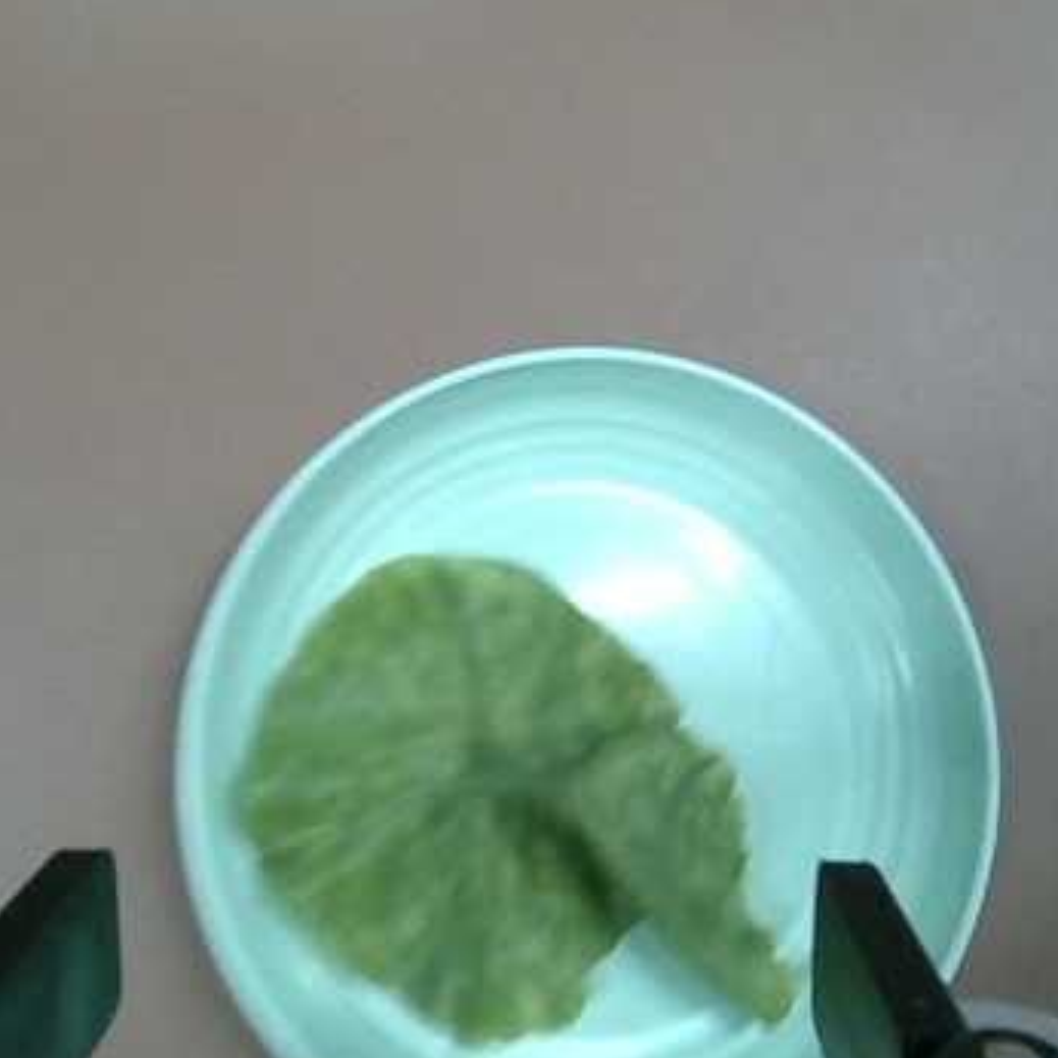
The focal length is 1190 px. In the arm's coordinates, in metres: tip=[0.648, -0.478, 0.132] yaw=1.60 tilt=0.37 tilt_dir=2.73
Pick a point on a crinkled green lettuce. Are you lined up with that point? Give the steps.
Crinkled green lettuce: at (475, 790)
Spot straight below the gripper: (418, 857)
Error right in the picture: about 0.014 m
Error up in the picture: about 0.016 m
Picture right, in the arm's axes = (cos(yaw), sin(yaw)) = (cos(1.60), sin(1.60)) = (-0.029, 1.000)
Picture up, in the arm's axes = (-sin(yaw), cos(yaw)) = (-1.000, -0.029)
Move = error right * picture right + error up * picture up = 0.014 * (-0.029, 1.000) + 0.016 * (-1.000, -0.029) = (-0.016, 0.014) m
Target = tip + move = (0.648, -0.478) + (-0.016, 0.014) = (0.632, -0.464) m
Length of the move = sqrt((-0.016)^2 + 0.014^2) = 0.021 m
Lined up (within 0.02 m)? 0.021 >= 0.02, so no
